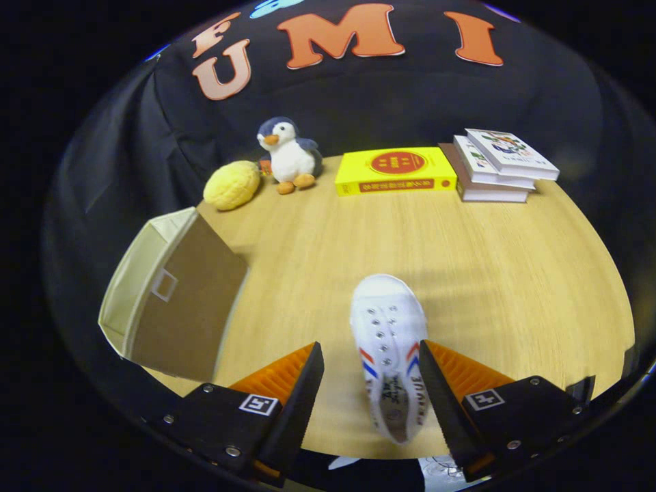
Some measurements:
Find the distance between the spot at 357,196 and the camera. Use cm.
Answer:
Around 44.3 cm
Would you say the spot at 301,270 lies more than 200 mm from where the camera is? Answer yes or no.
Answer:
Yes
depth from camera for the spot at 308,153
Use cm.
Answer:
Around 49.6 cm
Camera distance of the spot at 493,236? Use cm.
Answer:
Around 28.9 cm
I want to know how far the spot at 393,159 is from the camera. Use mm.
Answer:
Around 455 mm
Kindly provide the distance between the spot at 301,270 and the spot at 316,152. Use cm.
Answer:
Around 35.8 cm
